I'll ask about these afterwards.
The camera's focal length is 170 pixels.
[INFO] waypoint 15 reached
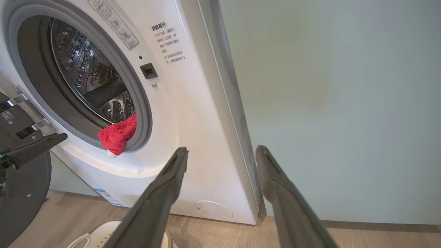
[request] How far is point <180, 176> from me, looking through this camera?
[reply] around 84 mm
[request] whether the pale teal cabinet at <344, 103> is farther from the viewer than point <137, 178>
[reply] no
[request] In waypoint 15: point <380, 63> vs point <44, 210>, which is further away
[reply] point <44, 210>
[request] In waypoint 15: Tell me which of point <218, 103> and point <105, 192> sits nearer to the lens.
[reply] point <218, 103>
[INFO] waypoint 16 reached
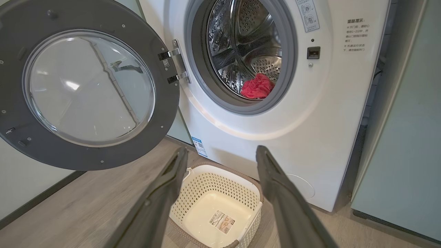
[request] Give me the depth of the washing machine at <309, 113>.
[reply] around 363 mm
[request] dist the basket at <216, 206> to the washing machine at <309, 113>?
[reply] around 454 mm
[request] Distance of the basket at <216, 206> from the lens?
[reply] around 610 mm
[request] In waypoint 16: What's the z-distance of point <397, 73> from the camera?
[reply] around 253 mm
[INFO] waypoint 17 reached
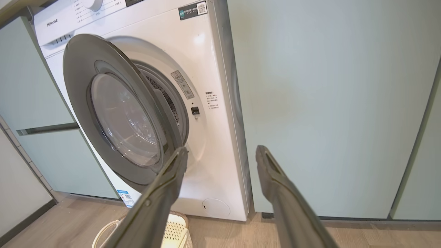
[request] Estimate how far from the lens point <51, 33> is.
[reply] around 488 mm
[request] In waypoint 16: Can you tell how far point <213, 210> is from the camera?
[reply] around 599 mm
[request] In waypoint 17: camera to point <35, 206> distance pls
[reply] around 948 mm
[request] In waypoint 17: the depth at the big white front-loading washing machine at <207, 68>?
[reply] around 412 mm
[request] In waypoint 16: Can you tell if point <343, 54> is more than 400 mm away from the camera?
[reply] no
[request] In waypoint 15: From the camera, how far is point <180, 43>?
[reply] around 208 mm
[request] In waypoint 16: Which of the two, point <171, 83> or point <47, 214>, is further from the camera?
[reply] point <47, 214>
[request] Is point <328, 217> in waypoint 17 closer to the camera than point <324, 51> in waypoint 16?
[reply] no
